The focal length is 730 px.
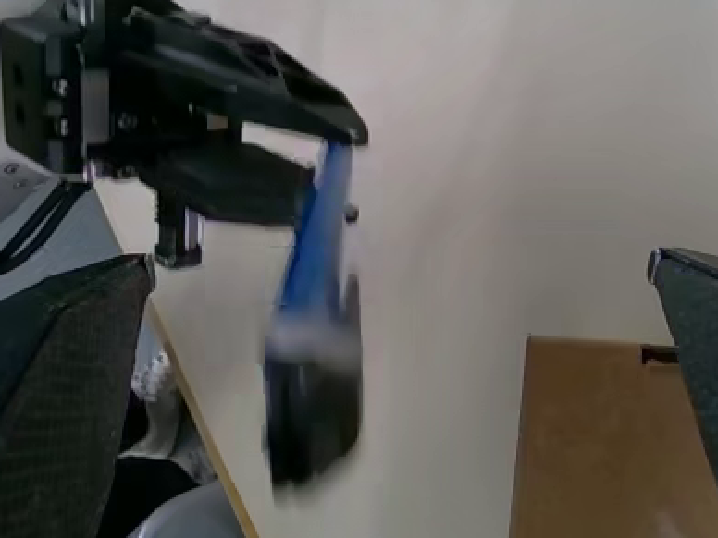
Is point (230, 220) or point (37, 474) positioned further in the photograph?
point (230, 220)

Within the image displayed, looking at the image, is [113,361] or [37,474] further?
[113,361]

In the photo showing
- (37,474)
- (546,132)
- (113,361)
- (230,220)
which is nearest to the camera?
(37,474)

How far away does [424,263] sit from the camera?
0.865 feet

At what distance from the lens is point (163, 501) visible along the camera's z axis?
1.486 feet

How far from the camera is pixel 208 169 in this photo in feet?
0.59

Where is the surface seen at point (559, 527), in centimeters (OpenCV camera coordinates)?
(4.2, 5.4, 15.5)

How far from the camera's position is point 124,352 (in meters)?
0.09

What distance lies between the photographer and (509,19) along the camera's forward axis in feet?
0.85

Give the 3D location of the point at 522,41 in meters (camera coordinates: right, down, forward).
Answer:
(0.059, -0.082, 0.255)

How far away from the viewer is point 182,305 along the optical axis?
1.063 ft

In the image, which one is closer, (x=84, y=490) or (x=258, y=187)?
(x=84, y=490)

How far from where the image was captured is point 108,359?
8.7 centimetres

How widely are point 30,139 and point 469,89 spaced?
0.15 m

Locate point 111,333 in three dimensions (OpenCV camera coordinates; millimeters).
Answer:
(-29, 8, 88)

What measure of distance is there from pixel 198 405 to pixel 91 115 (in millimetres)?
160

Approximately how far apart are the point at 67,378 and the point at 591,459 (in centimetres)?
11.4

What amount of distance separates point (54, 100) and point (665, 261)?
0.14m

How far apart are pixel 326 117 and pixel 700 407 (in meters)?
0.10

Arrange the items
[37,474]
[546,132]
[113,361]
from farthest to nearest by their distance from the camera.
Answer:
[546,132]
[113,361]
[37,474]

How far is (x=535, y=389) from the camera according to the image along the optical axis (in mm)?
163

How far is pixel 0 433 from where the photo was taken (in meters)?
0.06
